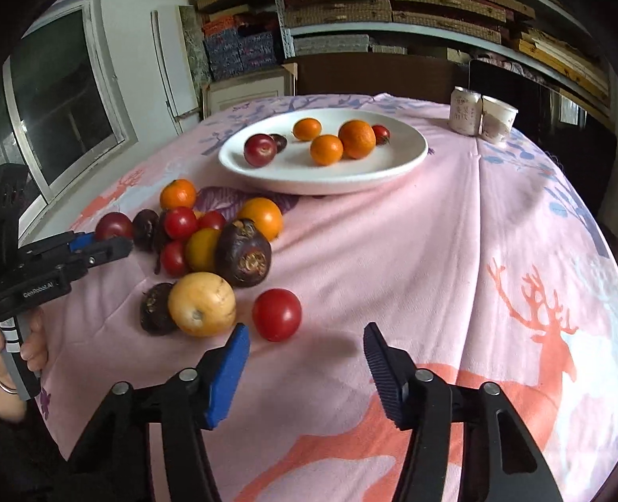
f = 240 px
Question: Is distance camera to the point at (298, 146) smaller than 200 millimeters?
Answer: no

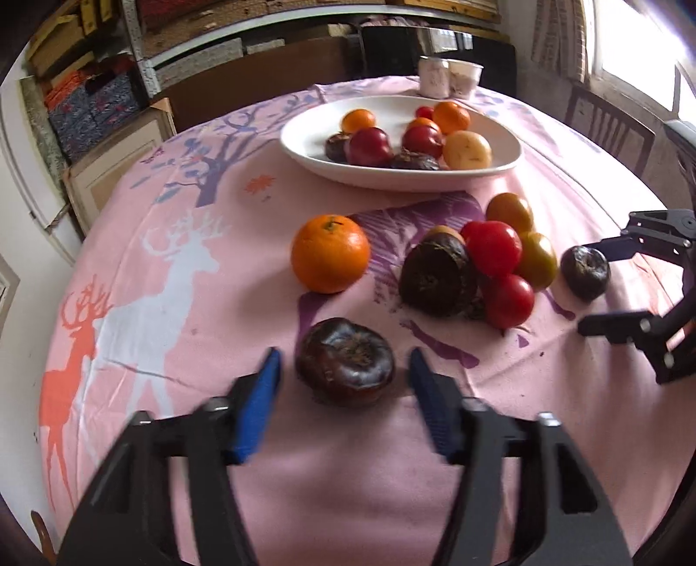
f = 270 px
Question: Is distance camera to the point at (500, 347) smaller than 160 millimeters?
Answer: yes

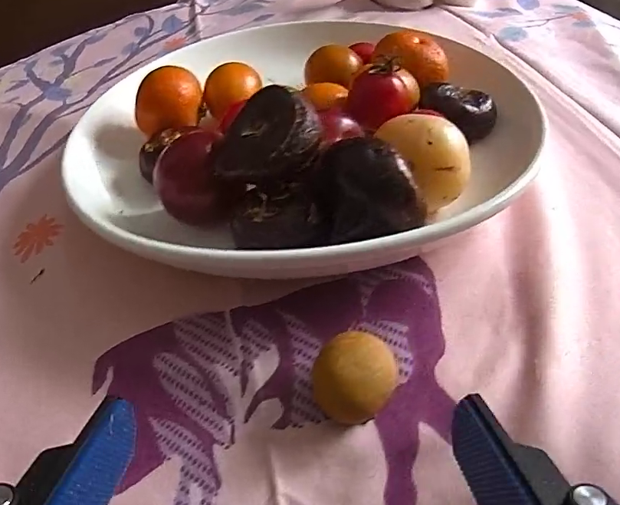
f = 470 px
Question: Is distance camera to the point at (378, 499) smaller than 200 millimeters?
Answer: yes

